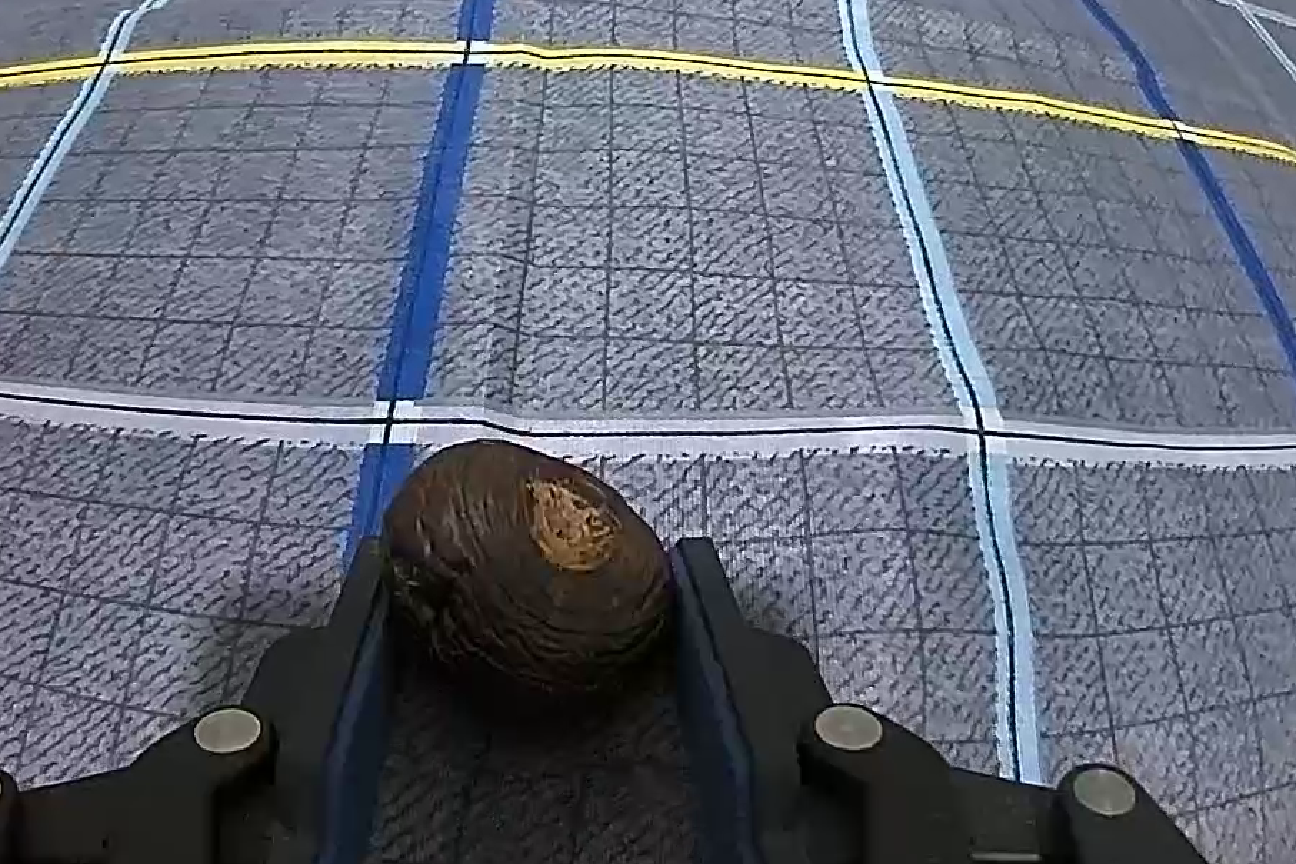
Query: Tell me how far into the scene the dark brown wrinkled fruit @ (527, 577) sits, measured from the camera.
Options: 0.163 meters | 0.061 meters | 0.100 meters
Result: 0.100 meters
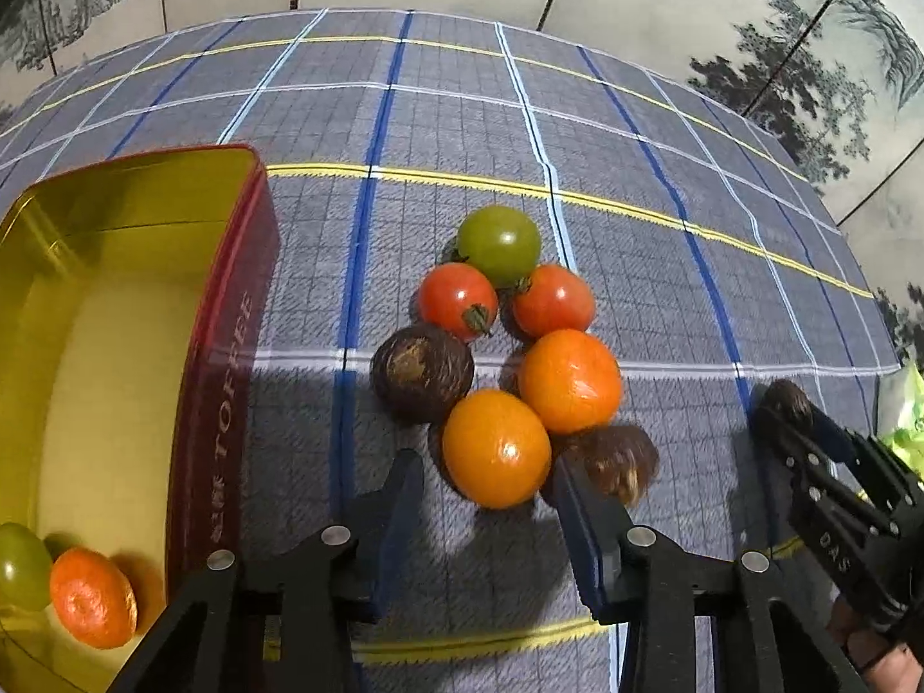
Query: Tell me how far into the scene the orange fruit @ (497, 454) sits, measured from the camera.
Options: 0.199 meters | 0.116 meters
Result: 0.116 meters
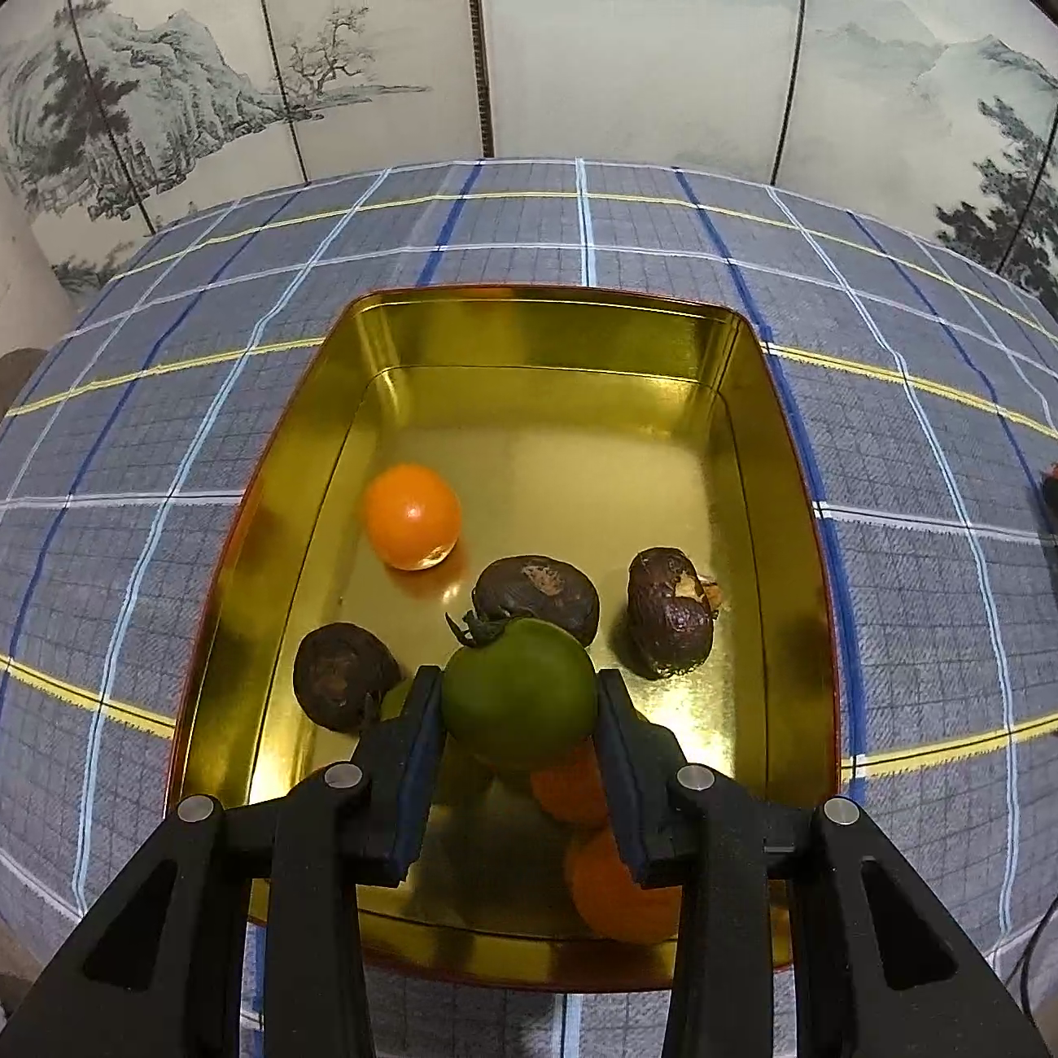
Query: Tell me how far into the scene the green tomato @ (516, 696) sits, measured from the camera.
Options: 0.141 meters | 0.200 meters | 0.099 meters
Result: 0.099 meters
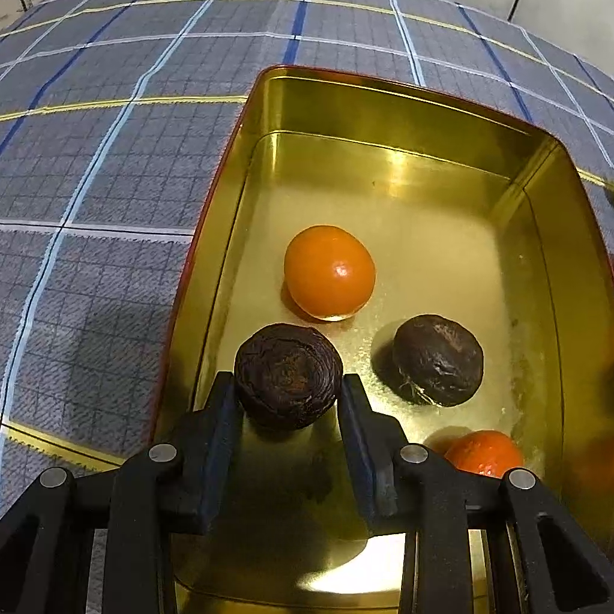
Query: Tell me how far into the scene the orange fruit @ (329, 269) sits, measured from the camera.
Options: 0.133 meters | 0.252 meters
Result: 0.133 meters
